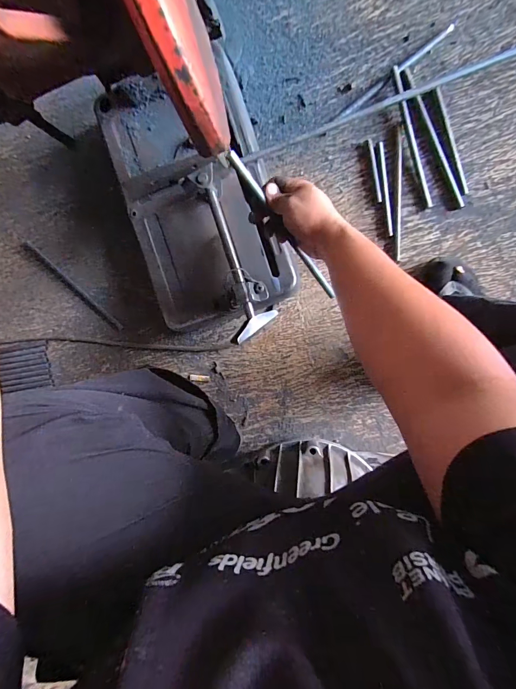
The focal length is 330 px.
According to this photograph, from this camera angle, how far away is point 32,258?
71.2 cm

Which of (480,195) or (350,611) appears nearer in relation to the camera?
(350,611)

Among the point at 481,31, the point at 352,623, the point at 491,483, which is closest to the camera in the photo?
the point at 352,623

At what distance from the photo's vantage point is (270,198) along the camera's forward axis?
1.401ft

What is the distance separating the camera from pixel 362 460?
64.4cm

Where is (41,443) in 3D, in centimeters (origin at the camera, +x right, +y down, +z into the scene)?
(-17.9, 8.2, 27.7)

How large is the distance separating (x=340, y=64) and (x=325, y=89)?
0.155ft

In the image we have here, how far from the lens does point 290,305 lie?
65.3 centimetres

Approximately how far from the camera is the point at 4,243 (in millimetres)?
720

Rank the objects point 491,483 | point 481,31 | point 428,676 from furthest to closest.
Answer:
point 481,31, point 491,483, point 428,676

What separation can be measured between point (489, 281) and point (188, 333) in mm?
570

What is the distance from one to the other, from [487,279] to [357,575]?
0.605 metres

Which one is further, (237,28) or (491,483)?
(237,28)

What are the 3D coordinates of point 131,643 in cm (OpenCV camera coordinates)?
(-5.6, 13.3, 15.0)

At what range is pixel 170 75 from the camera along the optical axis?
0.225 meters

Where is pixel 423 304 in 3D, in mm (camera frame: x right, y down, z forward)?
(148, -36, 300)

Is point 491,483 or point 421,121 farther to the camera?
point 421,121

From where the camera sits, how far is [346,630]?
0.148 m

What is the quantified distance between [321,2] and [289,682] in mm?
888

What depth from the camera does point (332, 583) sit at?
0.585 feet

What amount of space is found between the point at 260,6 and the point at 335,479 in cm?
86.3

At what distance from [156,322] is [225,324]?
147 millimetres

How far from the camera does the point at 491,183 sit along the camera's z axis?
1.932 ft
